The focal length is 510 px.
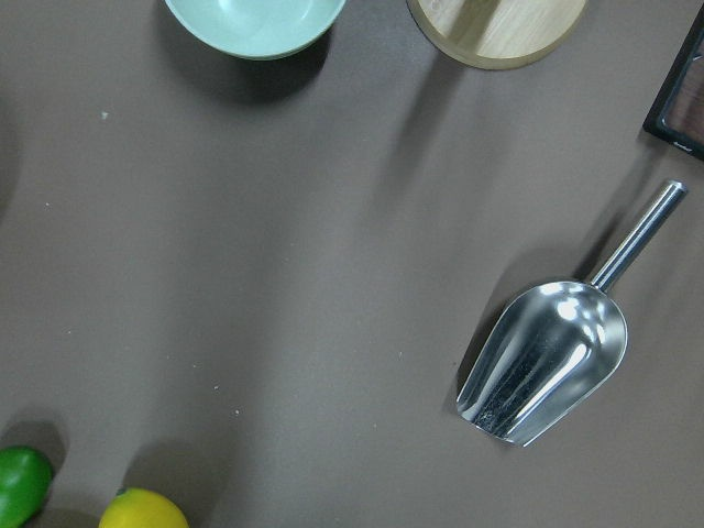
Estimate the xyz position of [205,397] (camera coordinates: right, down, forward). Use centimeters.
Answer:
(-12.1, 11.0, 41.5)

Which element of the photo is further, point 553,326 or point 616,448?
point 616,448

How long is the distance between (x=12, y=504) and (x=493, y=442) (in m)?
0.376

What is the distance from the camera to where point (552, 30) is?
0.396 metres

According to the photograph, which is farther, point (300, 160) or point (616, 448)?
point (616, 448)

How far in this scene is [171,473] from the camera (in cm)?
41.8

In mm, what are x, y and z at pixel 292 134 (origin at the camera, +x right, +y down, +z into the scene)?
(-48, -101, 402)

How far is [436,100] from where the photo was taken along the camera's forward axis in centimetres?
40.5

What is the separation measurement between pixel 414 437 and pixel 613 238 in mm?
234

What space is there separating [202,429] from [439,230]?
25.3cm

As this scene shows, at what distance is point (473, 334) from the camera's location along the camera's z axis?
0.421 metres

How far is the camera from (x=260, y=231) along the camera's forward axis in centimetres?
40.7

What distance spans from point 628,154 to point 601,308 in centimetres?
13.4

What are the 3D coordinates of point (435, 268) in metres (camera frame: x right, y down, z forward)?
(0.067, 0.005, 0.415)

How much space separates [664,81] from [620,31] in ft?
0.180

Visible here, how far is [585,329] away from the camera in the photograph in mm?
393

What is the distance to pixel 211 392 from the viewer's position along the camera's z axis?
0.415 m

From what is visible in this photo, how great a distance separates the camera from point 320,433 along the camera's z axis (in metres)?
0.422

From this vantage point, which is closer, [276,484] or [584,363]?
[584,363]

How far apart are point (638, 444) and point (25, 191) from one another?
54.5 centimetres

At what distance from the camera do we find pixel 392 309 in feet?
1.366
